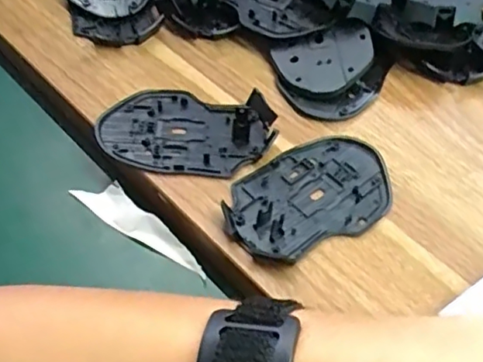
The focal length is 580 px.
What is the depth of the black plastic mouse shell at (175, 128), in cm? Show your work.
Opposite edges: (94, 135), (277, 133)
True size ~ 12.4 cm
Size in pixels = sqrt((277 - 94)**2 + (135 - 133)**2) = 183 px
Distance = focal length * true size / size in pixels = 580 * 12.4 / 183 = 39.3 cm
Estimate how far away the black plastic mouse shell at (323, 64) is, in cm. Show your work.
Opposite edges: (280, 91), (389, 55)
True size ~ 8.4 cm
Size in pixels = sqrt((389 - 280)**2 + (91 - 55)**2) = 115 px
Distance = focal length * true size / size in pixels = 580 * 8.4 / 115 = 42.4 cm
